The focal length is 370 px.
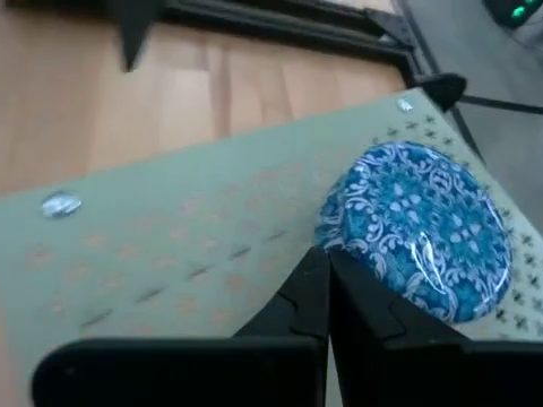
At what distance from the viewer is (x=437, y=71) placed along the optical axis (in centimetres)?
207.8

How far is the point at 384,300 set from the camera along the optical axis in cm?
7.1

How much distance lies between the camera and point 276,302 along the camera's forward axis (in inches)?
2.80

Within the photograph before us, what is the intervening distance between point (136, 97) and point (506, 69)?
278.1 cm

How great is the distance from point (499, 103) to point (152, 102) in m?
2.392

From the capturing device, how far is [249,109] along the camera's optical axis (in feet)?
1.156

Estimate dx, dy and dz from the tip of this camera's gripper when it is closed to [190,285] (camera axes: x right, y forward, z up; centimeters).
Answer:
(-4.3, 0.9, -0.7)

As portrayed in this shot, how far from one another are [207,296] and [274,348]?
8.7 centimetres

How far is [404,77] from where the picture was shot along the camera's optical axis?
1.455 feet

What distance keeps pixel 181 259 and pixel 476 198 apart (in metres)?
0.111

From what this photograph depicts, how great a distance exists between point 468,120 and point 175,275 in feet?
7.167

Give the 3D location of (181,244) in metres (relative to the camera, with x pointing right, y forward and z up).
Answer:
(-0.029, 0.123, -0.014)

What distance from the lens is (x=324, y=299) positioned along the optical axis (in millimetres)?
73

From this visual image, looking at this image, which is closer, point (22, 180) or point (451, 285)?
point (451, 285)

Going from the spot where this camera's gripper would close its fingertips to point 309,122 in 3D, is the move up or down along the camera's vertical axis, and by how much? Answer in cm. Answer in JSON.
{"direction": "up", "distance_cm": 5.6}

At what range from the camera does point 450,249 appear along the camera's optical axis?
0.390 ft

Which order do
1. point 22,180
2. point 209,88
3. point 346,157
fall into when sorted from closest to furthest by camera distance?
1. point 346,157
2. point 22,180
3. point 209,88

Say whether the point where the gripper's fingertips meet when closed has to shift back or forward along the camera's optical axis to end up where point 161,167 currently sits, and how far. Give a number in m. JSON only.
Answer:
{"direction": "forward", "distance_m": 0.027}

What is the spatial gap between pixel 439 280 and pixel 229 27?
0.365m

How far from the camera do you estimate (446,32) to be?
2.352 metres

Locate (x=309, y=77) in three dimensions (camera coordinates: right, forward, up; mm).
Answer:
(42, 399, 137)

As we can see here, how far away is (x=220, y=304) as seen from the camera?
11.7cm

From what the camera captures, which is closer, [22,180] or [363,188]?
[363,188]

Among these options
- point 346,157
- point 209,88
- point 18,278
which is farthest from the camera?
point 209,88

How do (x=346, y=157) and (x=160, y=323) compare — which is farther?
(x=346, y=157)

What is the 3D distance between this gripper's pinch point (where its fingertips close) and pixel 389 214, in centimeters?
2.7

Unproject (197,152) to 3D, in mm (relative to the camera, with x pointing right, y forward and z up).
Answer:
(-28, 144, 20)
